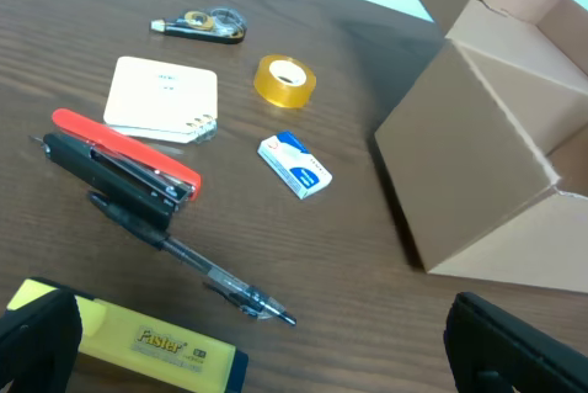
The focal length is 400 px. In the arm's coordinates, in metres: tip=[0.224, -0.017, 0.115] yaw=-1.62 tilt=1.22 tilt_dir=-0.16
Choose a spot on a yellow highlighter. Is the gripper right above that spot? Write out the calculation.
Yellow highlighter: pixel (140, 344)
Where the gripper would land: below the image
Gap right in the image ≈ -0.022 m
Gap up in the image ≈ 0.028 m
Image right, in the arm's axes = (cos(yaw), sin(yaw)) = (cos(-1.62), sin(-1.62)) = (-0.049, -0.999)
Image up, in the arm's axes = (-sin(yaw), cos(yaw)) = (0.999, -0.049)
Move = gap right × image right + gap up × image up = -0.022 × (-0.049, -0.999) + 0.028 × (0.999, -0.049) = (0.029, 0.021) m
Target = tip + move = (0.224, -0.017) + (0.029, 0.021) = (0.253, 0.004) m
Distance to move = √(0.029² + 0.021²) = 0.036 m
Lined up (within 0.02 m)? 0.036 ≥ 0.02, so no
